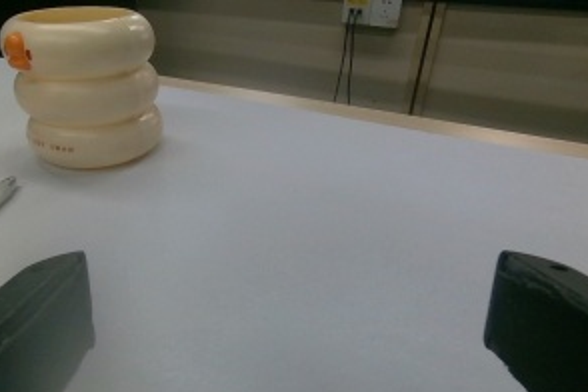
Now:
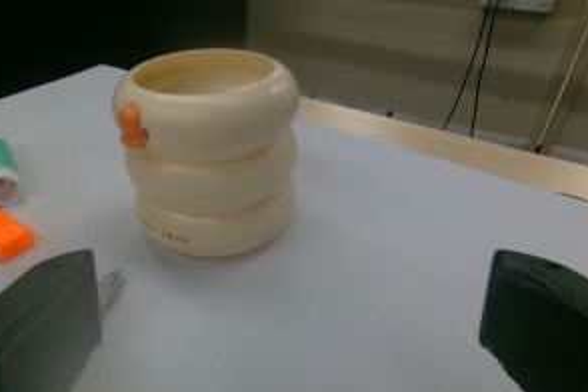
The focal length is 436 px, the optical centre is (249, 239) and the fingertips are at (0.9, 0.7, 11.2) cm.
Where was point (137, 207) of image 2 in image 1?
[28, 132]
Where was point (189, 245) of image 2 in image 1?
[73, 153]
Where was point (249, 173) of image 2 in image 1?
[117, 91]
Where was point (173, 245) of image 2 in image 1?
[61, 158]
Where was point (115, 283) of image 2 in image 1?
[10, 185]
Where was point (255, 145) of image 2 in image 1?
[120, 66]
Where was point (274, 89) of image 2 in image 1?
[133, 27]
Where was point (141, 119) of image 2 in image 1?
[24, 42]
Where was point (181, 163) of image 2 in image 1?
[60, 81]
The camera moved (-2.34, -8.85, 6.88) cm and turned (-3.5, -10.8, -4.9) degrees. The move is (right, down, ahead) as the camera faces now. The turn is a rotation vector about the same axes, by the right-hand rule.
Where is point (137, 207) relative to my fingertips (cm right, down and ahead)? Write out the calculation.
Same point in image 1: (28, 132)
Lens distortion: small
With the camera's turn undone = (28, 132) rotated by (3.5, 10.8, 4.9) degrees = (131, 98)
Shift in y = 98 - 207 = -109 px
Pixels from centre = 98 - 239 = -141 px
Depth = (focal length × move down - pixels from centre × move ahead) / shift = (436 × (-8.85) - (-141) × 6.88) / (-109) = (-3858.6 - (-970.08)) / (-109) = -2888.52 / (-109) = 26.5 cm
Right of the camera = (x - centre x) × depth / focal length = (137 - 249) × 26.5 / 436 = -6.8 cm
Down from the camera = (y - centre y) × depth / focal length = (207 - 239) × 26.5 / 436 = -1.9 cm
Offset = (right, down, depth) - fingertips = (-6.8, -1.9, 26.5) - (0.9, 0.7, 11.2) = (-7.7, -2.6, 15.3) cm
Between the fingers? no
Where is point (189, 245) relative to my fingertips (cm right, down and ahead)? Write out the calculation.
Same point in image 1: (73, 153)
Lens distortion: small
With the camera's turn undone = (73, 153) rotated by (3.5, 10.8, 4.9) degrees = (170, 120)
Shift in y = 120 - 245 = -125 px
Pixels from centre = 120 - 239 = -119 px
Depth = (focal length × move down - pixels from centre × move ahead) / shift = (436 × (-8.85) - (-119) × 6.88) / (-125) = (-3858.6 - (-818.72)) / (-125) = -3039.88 / (-125) = 24.3 cm
Right of the camera = (x - centre x) × depth / focal length = (189 - 249) × 24.3 / 436 = -3.3 cm
Down from the camera = (y - centre y) × depth / focal length = (245 - 239) × 24.3 / 436 = 0.3 cm
Offset = (right, down, depth) - fingertips = (-3.3, 0.3, 24.3) - (0.9, 0.7, 11.2) = (-4.2, -0.4, 13.1) cm
Between the fingers? no
